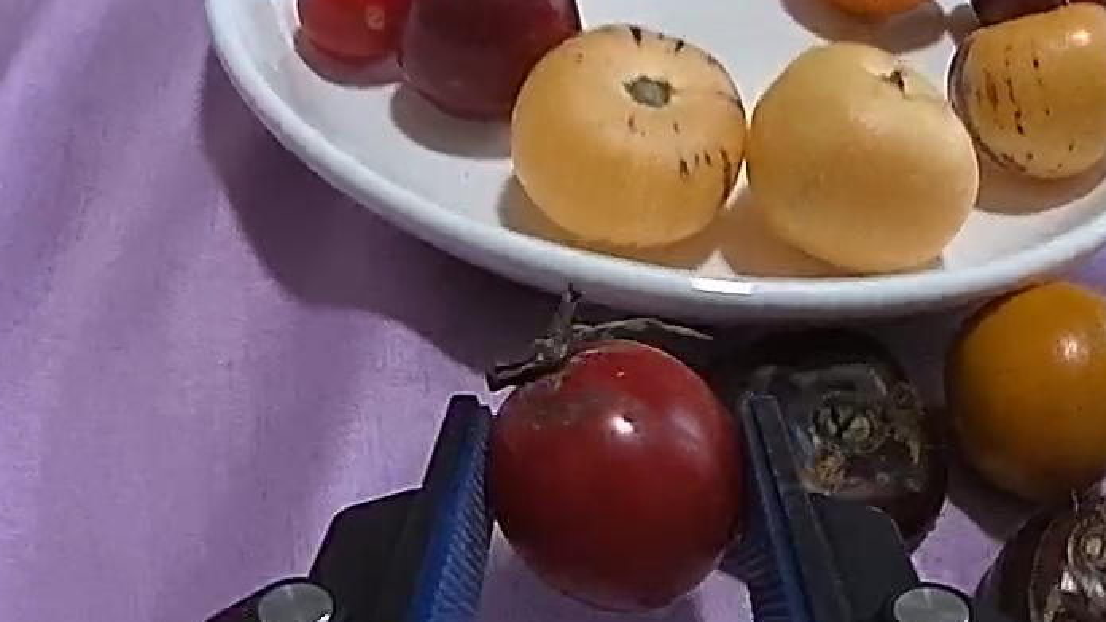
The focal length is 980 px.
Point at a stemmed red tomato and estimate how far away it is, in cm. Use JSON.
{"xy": [615, 493], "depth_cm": 10.3}
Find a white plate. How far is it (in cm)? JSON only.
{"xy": [277, 81], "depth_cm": 19.1}
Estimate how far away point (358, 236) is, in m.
0.200
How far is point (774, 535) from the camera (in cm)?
9.3
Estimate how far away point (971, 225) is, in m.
0.203
